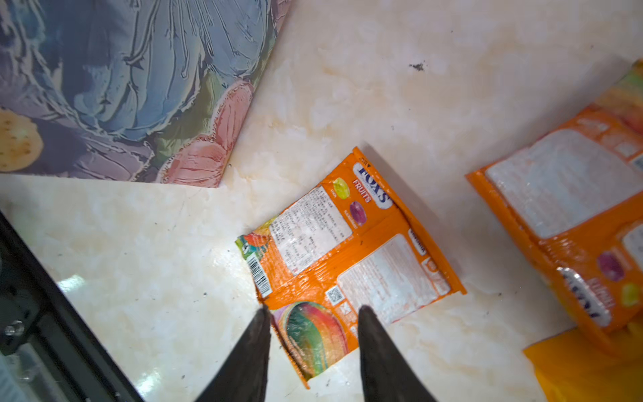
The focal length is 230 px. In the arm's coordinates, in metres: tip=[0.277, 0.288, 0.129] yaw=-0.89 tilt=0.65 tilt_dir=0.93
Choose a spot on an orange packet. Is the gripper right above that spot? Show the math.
Orange packet: at (347, 250)
Going straight down, the gripper lands at: (330, 276)
Offset right in the image ≈ 0.014 m
Offset up in the image ≈ 0.019 m
Image right, in the arm's axes = (cos(yaw), sin(yaw)) = (cos(-0.89), sin(-0.89)) = (0.629, -0.777)
Image up, in the arm's axes = (-sin(yaw), cos(yaw)) = (0.777, 0.629)
Move = offset right × image right + offset up × image up = 0.014 × (0.629, -0.777) + 0.019 × (0.777, 0.629) = (0.024, 0.001) m
Goal = tip + move = (0.277, 0.288) + (0.024, 0.001) = (0.301, 0.289) m
Distance to move = √(0.024² + 0.001²) = 0.024 m
Lined up (within 0.02 m)? 0.024 ≥ 0.02, so no
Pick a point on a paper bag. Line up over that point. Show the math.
Paper bag: at (121, 87)
Going straight down, the gripper lands at: (330, 276)
Offset right in the image ≈ -0.103 m
Offset up in the image ≈ 0.108 m
Image right, in the arm's axes = (cos(yaw), sin(yaw)) = (cos(-0.89), sin(-0.89)) = (0.629, -0.777)
Image up, in the arm's axes = (-sin(yaw), cos(yaw)) = (0.777, 0.629)
Move = offset right × image right + offset up × image up = -0.103 × (0.629, -0.777) + 0.108 × (0.777, 0.629) = (0.019, 0.148) m
Goal = tip + move = (0.277, 0.288) + (0.019, 0.148) = (0.296, 0.436) m
Distance to move = √(0.019² + 0.148²) = 0.149 m
Already lined up (within 0.02 m)? 0.149 ≥ 0.02, so no
